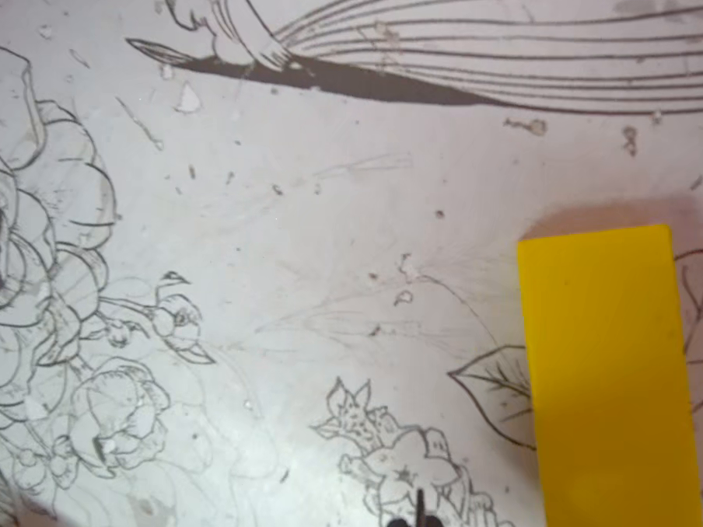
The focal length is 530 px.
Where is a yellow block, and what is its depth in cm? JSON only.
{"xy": [608, 375], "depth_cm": 10.5}
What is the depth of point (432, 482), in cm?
12.8
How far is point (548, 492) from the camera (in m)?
0.107
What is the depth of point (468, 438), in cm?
12.6
